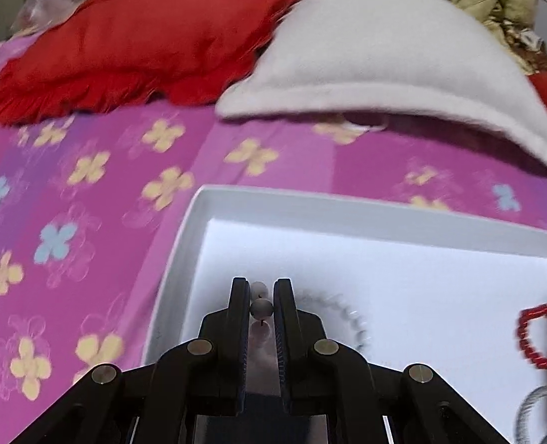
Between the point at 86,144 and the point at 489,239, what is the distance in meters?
0.35

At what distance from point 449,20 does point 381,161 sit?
0.20 metres

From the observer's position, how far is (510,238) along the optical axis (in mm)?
195

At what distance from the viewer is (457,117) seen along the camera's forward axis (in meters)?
0.24

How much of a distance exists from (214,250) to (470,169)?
0.26 metres

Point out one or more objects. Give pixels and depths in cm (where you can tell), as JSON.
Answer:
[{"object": "grey elastic ring", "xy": [535, 421]}, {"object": "white tray", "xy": [363, 214], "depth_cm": 19.3}, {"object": "white bead bracelet", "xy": [260, 306]}, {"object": "white pillow", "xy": [388, 58], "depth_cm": 23.2}]

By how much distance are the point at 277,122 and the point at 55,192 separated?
20.5 centimetres

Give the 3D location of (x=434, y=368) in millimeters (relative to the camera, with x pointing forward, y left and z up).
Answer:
(160, -102, -92)

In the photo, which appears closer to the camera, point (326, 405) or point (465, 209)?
point (326, 405)

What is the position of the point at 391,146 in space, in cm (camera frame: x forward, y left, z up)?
(26.9, -11.1, 7.0)

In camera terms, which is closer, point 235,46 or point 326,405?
point 326,405

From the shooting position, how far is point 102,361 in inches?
5.66

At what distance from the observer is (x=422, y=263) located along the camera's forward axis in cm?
20.0

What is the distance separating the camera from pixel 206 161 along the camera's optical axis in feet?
0.78

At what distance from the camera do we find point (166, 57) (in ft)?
0.87

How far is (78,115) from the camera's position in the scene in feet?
0.87

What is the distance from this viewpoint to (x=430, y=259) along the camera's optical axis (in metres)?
0.20

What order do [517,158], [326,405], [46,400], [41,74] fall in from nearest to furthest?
[326,405] < [46,400] < [41,74] < [517,158]
